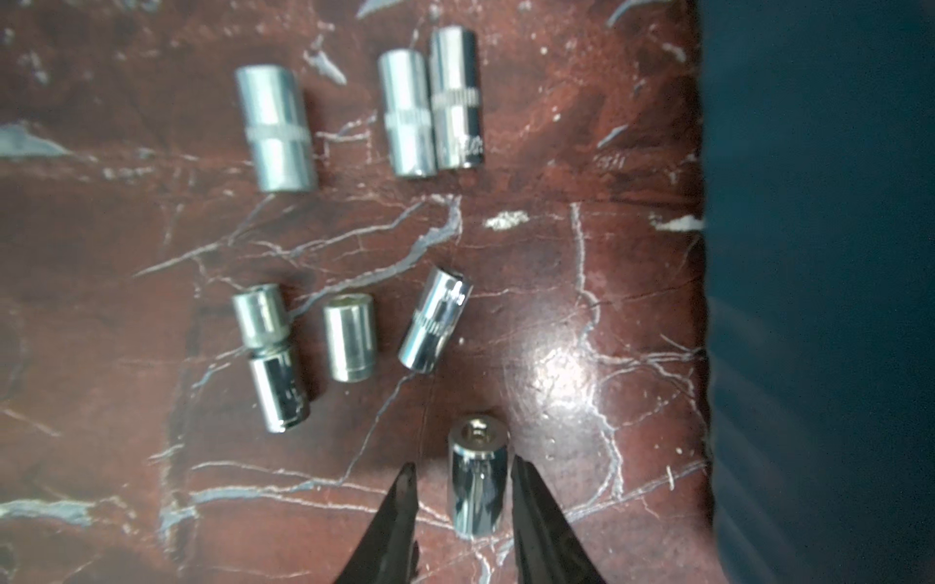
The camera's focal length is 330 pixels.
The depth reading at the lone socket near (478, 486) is nine centimetres.
